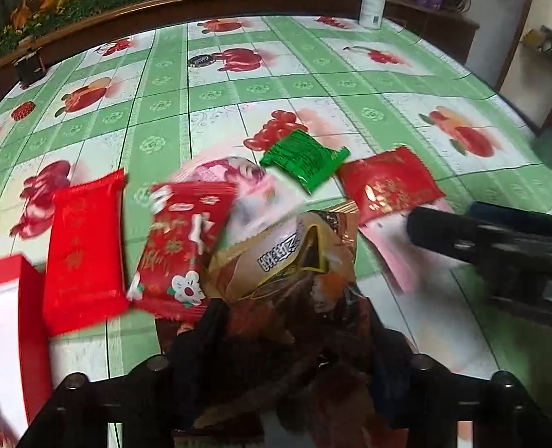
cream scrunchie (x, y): not in the image
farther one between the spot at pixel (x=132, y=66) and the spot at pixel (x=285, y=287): the spot at pixel (x=132, y=66)
